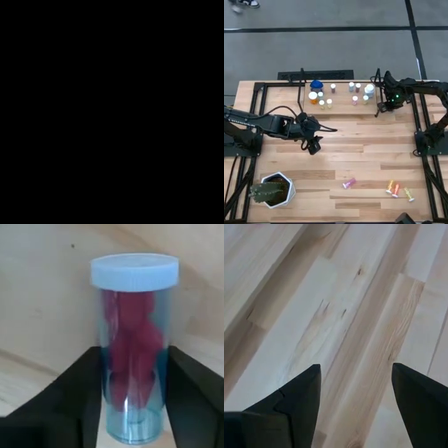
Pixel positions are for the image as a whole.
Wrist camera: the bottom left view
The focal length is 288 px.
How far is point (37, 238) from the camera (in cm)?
9.7
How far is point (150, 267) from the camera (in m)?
0.08
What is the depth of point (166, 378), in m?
0.10
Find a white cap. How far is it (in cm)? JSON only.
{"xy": [135, 271], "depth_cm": 8.3}
